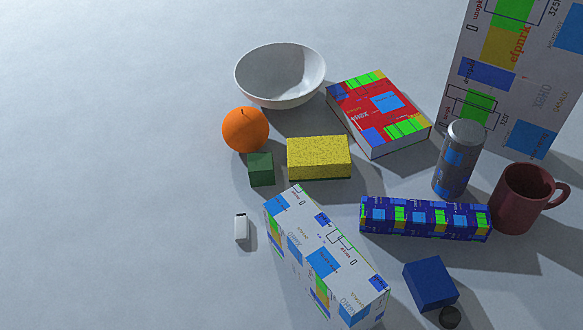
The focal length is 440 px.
Query: I need the actual distance from the cylinder at (x=449, y=317) to the spot at (x=432, y=301), not the on-screen one. Report lengths in cm.
Result: 2.9
Query: Estimate the real-world distance between the spot at (x=456, y=218) and the bowl at (x=280, y=74). Report lengths in cm.
Result: 46.8
Query: What's the distance from my viewpoint to the mug at (x=519, y=208)? Report lengths in cm.
Result: 60.6
Query: How much deeper does the spot at (x=254, y=279) sit in the image than the box at (x=325, y=262)? Report lengths in cm.
Result: 10.0
Query: How far into the scene is the cylinder at (x=449, y=317), counting from the camera? Report lengths in cm.
Result: 56.1
Query: Tell me the distance from the camera to the bowl at (x=280, y=74). Report lengths in cm.
Result: 91.4
Query: Need to know the nearer one: the spot at (x=370, y=133) or the spot at (x=537, y=108).
Result: spot at (x=537, y=108)
Query: What distance is the spot at (x=432, y=301) from the camera at? Report lengths in cm.
Result: 56.6
